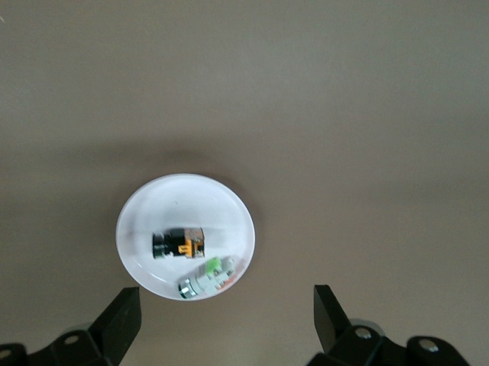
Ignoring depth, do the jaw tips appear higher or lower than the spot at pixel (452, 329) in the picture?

The jaw tips are higher in the picture.

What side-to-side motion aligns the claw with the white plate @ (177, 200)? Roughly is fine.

Probably 3 inches left.

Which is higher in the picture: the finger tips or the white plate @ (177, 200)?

The white plate @ (177, 200) is higher in the picture.

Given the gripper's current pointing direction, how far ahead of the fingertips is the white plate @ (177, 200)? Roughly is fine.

Roughly 9 inches.

